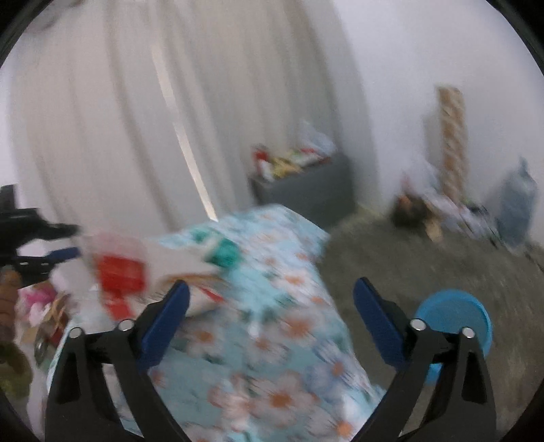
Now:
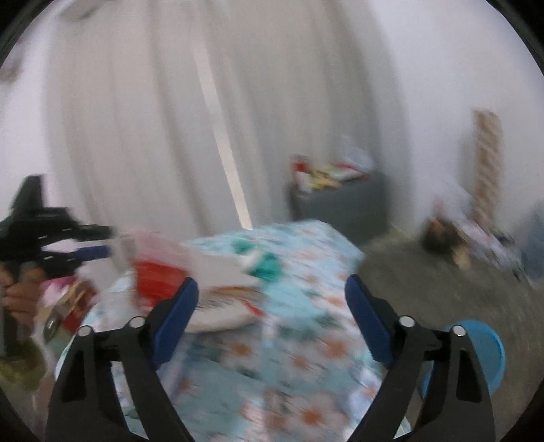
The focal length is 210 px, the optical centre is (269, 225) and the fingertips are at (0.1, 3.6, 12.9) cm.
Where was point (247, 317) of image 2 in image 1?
[207, 304]
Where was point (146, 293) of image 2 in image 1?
[108, 287]
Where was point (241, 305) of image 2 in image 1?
[201, 293]
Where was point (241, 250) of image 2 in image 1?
[199, 240]
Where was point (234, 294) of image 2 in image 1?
[193, 282]
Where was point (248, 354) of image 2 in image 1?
[211, 340]
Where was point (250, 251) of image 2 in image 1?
[207, 239]
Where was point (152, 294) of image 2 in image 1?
[114, 288]
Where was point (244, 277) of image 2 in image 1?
[202, 266]
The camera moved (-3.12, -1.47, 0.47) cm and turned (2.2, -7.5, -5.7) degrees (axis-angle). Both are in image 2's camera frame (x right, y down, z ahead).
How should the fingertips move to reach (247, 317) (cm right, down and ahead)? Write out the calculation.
Match in image 1: (207, 304)
Lens distortion: too large to triangulate
Depth ≈ 25.3 cm
Right of the camera ≈ -2.9 cm
Down from the camera ≈ 11.9 cm
From the fingertips = (right, down, depth) − fingertips = (-2.9, 11.9, 25.3) − (0.1, 3.6, 12.9) = (-3.0, 8.3, 12.4) cm
Would closing now pinch that exact spot? no
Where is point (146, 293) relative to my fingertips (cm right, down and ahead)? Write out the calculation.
Match in image 1: (108, 287)
Lens distortion: noticeable, but triangulation still works here
With the camera's turn undone = (108, 287) rotated by (-2.2, 7.5, 5.7) degrees = (141, 276)
Parallax in y = 276 − 293 = -17 px
Pixels from centre = 276 − 225 = 51 px
Depth = (focal length × move down − pixels from centre × move ahead) ÷ parallax = (210 × (-1.47) − 51 × 0.47) ÷ (-17) = (-308.7 − 23.97) ÷ (-17) = -332.67 ÷ (-17) = 19.6 cm
Right of the camera ≈ -13.7 cm
Down from the camera ≈ 7.5 cm
From the fingertips = (right, down, depth) − fingertips = (-13.7, 7.5, 19.6) − (0.1, 3.6, 12.9) = (-13.8, 3.9, 6.7) cm
Would closing now pinch that exact spot? no
